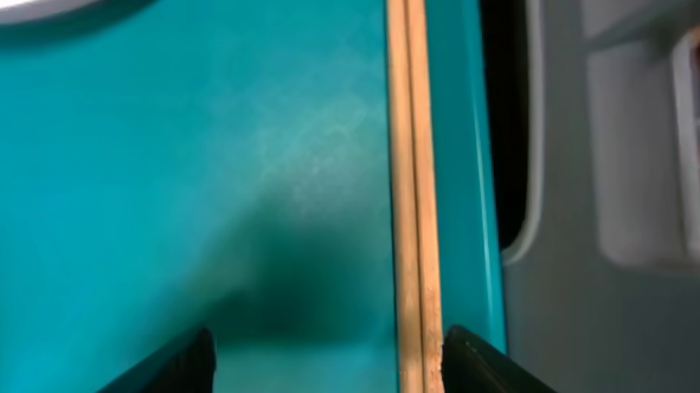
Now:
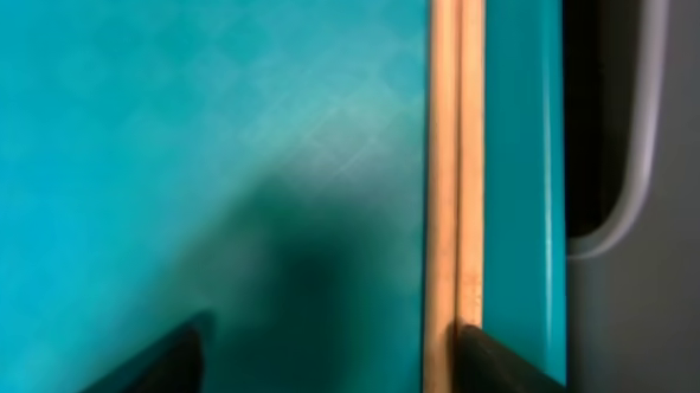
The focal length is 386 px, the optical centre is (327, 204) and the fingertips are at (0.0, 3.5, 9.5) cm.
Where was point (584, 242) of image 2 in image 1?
[505, 252]
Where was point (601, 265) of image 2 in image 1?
[517, 271]
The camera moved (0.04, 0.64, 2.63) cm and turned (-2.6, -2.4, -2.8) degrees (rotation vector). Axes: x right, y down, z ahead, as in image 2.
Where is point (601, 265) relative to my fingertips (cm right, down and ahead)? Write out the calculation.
In image 1: (517, 271)
Lens distortion: small
With the camera's turn undone = (517, 271) rotated by (2.6, 2.4, 2.8) degrees = (533, 264)
Disparity in x = 533 - 601 = -68 px
Pixels from centre = 533 - 327 = 206 px
Depth = (focal length × move right - pixels from centre × move ahead) / disparity = (386 × 0.04 - 206 × 2.63) / (-68) = (15.44 - 541.78) / (-68) = -526.34 / (-68) = 7.7 cm
Right of the camera = (x - centre x) × depth / focal length = (601 - 327) × 7.7 / 386 = 5.5 cm
Down from the camera = (y - centre y) × depth / focal length = (265 - 204) × 7.7 / 386 = 1.2 cm
From the fingertips = (right, down, depth) - fingertips = (5.5, 1.2, 7.7) - (0.0, 3.5, 9.5) = (5.5, -2.3, -1.8) cm
Between the fingers? no
